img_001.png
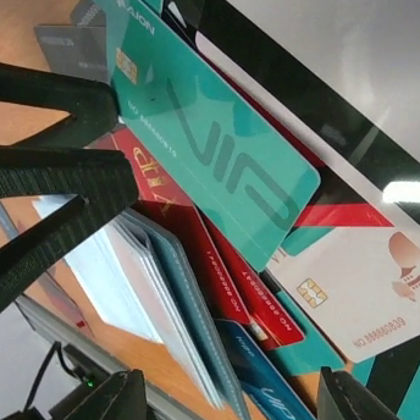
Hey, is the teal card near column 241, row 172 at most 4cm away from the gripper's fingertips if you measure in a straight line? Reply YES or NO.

NO

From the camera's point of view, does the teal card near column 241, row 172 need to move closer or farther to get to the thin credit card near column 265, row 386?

Farther

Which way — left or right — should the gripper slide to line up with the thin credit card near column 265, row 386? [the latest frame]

Right

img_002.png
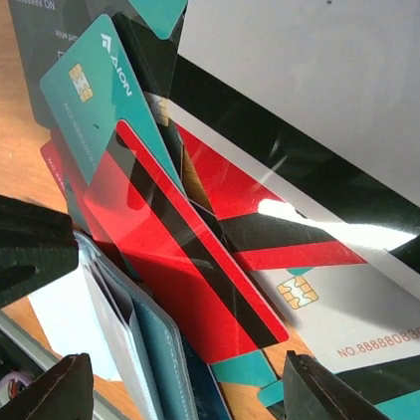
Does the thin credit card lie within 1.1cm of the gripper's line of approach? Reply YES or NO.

NO

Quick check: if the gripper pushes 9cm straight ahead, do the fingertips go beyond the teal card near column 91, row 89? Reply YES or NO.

YES

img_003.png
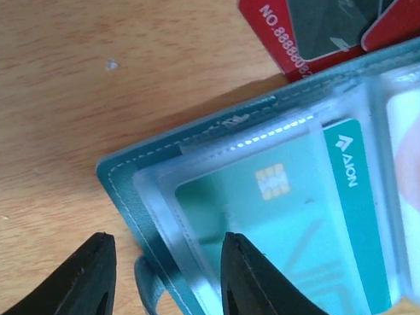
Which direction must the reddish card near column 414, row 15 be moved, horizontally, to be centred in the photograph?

Left

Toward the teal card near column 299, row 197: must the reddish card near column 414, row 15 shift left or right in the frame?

Left

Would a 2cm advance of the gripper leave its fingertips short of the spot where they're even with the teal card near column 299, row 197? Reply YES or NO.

NO

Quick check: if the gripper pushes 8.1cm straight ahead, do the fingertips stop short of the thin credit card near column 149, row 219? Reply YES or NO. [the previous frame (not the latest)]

NO

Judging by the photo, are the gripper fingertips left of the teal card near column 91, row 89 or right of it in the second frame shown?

Right

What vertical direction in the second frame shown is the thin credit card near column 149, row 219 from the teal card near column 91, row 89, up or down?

Down

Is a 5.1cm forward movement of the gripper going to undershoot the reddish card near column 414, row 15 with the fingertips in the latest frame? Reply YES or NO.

NO

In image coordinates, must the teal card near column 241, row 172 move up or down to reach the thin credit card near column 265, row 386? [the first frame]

Down

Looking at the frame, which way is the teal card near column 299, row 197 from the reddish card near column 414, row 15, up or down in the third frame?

Down

